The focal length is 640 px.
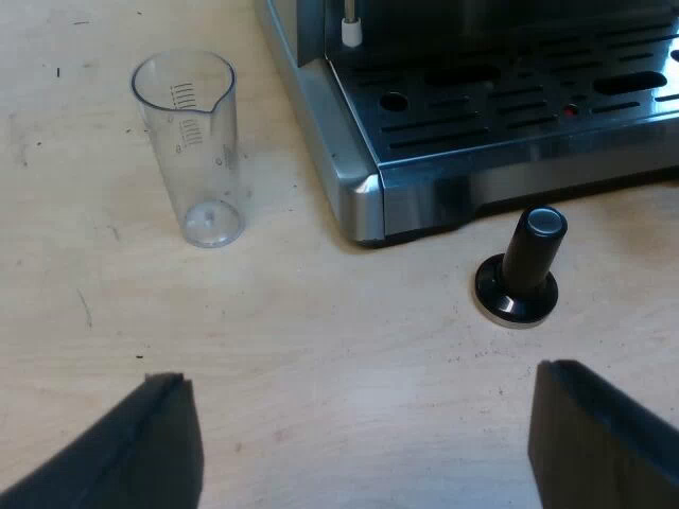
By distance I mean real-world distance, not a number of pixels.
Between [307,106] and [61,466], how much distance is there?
0.36m

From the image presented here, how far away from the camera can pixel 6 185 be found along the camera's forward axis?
16.82 inches

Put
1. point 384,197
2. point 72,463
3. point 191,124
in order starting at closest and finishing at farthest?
point 72,463 < point 191,124 < point 384,197

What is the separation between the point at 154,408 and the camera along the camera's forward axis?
98 millimetres

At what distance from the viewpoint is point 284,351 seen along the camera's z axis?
0.36 m

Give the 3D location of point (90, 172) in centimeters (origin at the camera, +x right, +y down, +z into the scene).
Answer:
(-17.4, -6.7, 43.8)

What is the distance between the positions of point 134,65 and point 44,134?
96mm

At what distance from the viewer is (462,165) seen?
1.262 ft

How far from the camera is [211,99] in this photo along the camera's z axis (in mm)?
349

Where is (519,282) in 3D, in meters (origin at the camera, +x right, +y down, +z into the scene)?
(0.097, 0.007, 0.366)

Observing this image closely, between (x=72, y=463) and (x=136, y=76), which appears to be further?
(x=136, y=76)

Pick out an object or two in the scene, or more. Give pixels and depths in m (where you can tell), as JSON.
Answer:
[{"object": "espresso machine", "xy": [361, 180], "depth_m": 0.373}, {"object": "white-tipped tube", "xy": [350, 30], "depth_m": 0.400}, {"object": "measuring glass", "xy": [191, 148]}]

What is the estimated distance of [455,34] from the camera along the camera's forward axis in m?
0.46

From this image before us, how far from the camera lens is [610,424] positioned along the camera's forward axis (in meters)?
0.09

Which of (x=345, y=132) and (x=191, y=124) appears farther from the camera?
(x=345, y=132)

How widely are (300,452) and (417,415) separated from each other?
2.56 inches

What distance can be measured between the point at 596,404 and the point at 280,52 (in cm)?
42.6

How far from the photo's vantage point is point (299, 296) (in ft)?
1.27
